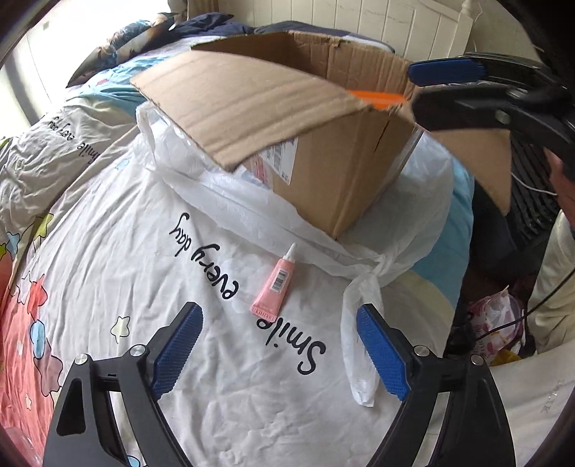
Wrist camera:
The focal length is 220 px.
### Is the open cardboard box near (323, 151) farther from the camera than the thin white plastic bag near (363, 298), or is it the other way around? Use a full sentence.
Ranking the open cardboard box near (323, 151) and the thin white plastic bag near (363, 298) by depth, the farther comes out as the thin white plastic bag.

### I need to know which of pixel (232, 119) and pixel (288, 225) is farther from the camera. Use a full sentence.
Between pixel (232, 119) and pixel (288, 225), the one lying at greater depth is pixel (288, 225).

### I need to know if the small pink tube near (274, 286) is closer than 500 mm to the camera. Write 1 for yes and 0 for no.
1

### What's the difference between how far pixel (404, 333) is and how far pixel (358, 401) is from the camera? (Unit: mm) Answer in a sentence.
The distance from the camera to pixel (404, 333) minus the distance to pixel (358, 401) comes out to 39 mm.

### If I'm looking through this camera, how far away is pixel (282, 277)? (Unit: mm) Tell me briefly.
The camera is separated from pixel (282, 277) by 199 mm.

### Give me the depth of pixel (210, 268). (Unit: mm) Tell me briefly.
Pixel (210, 268) appears at a camera distance of 209 mm.

